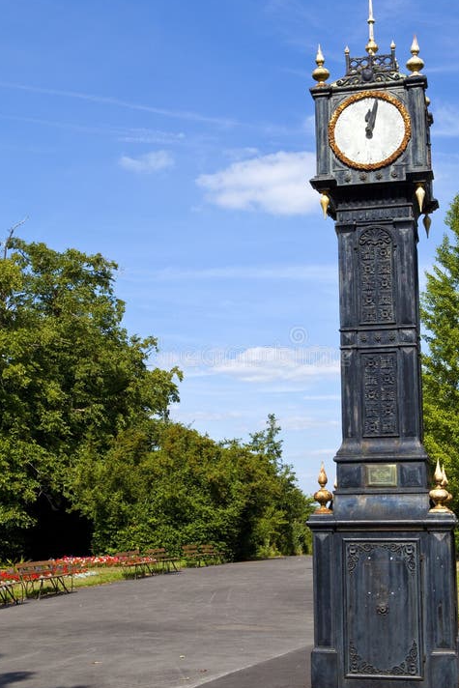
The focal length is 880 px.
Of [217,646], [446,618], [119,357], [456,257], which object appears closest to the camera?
[446,618]

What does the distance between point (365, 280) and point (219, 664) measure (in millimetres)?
5776

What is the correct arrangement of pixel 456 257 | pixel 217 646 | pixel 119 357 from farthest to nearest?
pixel 119 357, pixel 456 257, pixel 217 646

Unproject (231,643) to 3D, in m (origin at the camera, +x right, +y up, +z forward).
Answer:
(0.03, -4.52, 13.26)

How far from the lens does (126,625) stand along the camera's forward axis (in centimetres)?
1547

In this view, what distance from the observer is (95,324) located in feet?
132

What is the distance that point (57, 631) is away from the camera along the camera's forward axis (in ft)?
49.1

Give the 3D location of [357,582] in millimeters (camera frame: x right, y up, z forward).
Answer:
(1168, -2182, 8006)

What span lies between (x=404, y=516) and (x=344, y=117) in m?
3.97

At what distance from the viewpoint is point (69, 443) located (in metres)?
36.2

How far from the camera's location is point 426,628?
305 inches

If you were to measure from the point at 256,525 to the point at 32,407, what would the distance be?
9703 millimetres

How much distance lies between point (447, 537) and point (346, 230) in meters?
3.08

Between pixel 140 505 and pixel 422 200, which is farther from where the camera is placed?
pixel 140 505

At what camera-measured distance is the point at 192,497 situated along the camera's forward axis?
31.3m

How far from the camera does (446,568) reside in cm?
776

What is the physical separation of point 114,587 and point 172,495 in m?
8.20

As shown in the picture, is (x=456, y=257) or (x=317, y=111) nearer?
(x=317, y=111)

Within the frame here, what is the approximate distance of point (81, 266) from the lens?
140 feet

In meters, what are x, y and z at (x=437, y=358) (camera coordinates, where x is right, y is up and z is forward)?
(6.90, -0.50, 28.96)

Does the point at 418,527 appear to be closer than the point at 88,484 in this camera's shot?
Yes

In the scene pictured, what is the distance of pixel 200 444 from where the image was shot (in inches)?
1286

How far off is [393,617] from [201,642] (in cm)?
625
